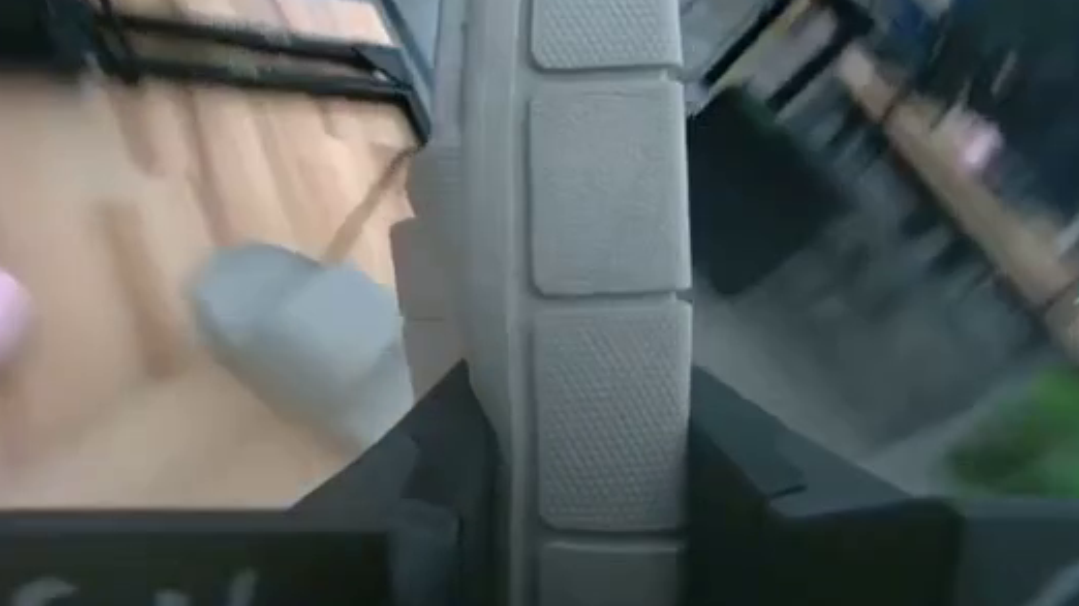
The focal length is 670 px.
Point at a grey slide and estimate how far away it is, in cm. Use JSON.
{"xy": [300, 334], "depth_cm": 39.4}
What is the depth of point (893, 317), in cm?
329.7
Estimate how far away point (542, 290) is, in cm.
7.8
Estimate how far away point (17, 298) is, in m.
0.388
